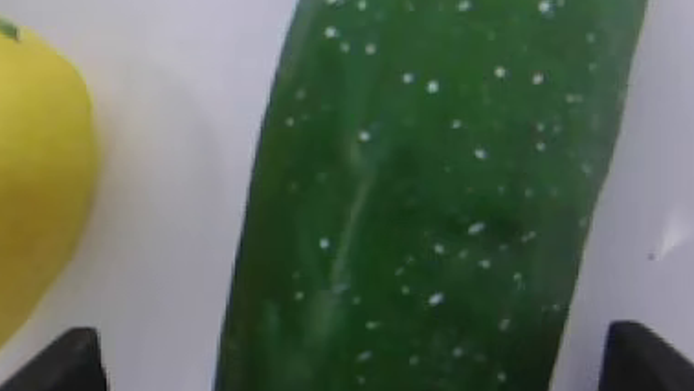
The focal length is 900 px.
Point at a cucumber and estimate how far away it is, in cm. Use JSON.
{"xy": [447, 101], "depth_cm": 9.6}
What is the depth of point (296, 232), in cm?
10.0
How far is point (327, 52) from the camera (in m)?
0.100
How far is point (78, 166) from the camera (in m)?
0.146
